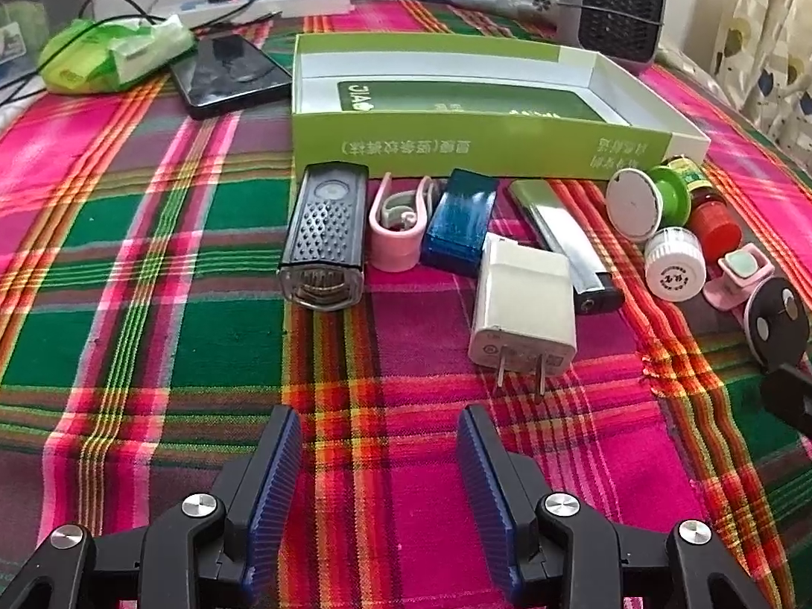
- Euclidean the white charger at pixel (521, 310)–the green box at pixel (482, 145): 99 mm.
- object width the ribbed black lamp: 26 mm.
- nearer of the green box and the white charger: The white charger.
